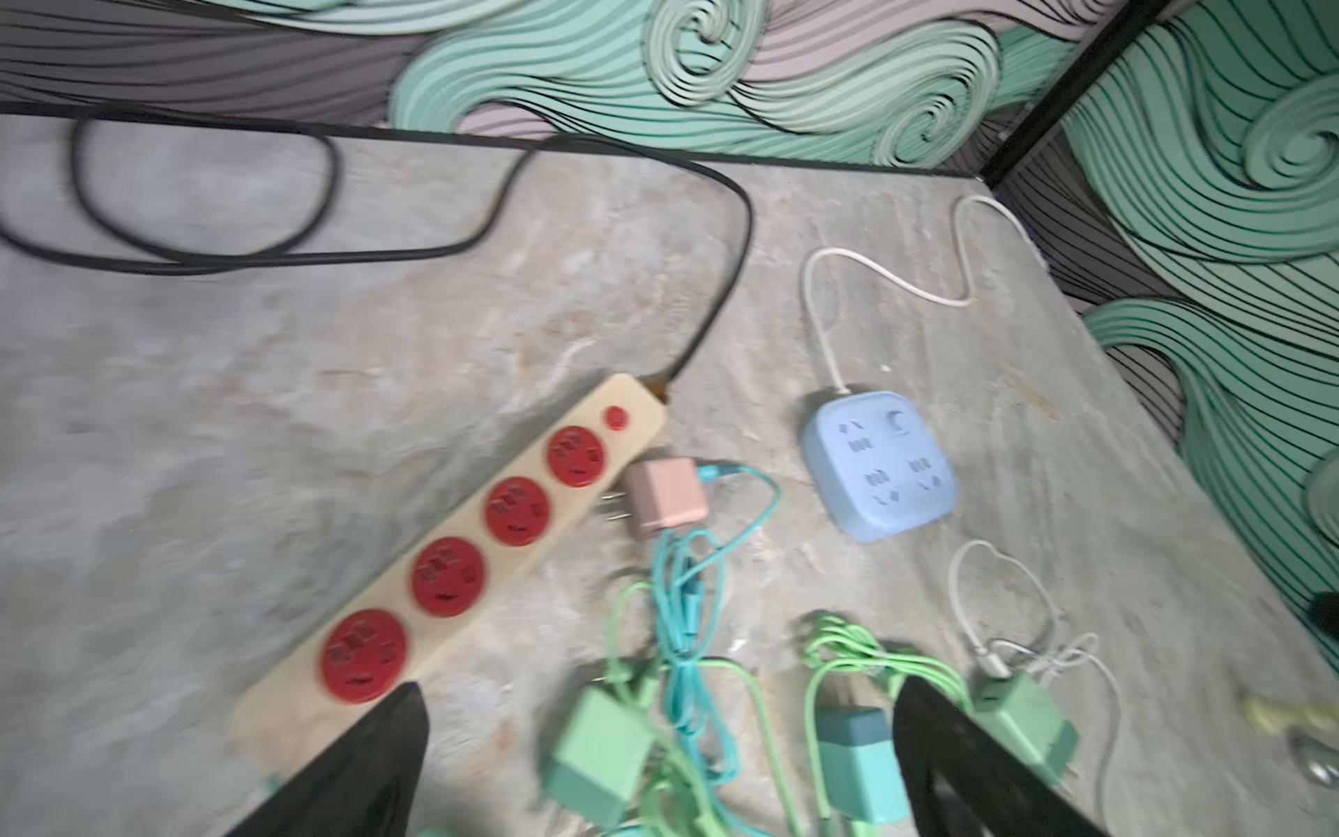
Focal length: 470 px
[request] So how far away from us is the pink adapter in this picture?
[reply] About 28.4cm.
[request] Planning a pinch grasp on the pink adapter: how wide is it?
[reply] About 4.7cm.
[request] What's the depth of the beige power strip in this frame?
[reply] About 23.4cm.
